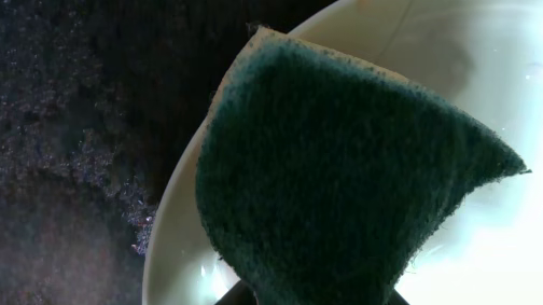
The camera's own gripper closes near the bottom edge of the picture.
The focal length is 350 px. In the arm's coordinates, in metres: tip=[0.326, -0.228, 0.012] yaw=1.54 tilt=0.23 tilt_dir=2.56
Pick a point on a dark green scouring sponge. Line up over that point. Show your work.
Dark green scouring sponge: at (345, 160)
Going straight down, the gripper lands at: (308, 298)
Error right in the picture ≈ 0.005 m
Error up in the picture ≈ 0.042 m
Picture right, in the arm's axes = (cos(yaw), sin(yaw)) = (cos(1.54), sin(1.54)) = (0.031, 1.000)
Picture up, in the arm's axes = (-sin(yaw), cos(yaw)) = (-1.000, 0.031)
Move = error right × picture right + error up × picture up = 0.005 × (0.031, 1.000) + 0.042 × (-1.000, 0.031) = (-0.042, 0.006) m
Goal = tip + move = (0.326, -0.228) + (-0.042, 0.006) = (0.284, -0.222) m
Distance to move = √((-0.042)² + 0.006²) = 0.042 m
Lined up before the move (within 0.02 m)? 0.042 ≥ 0.02, so no
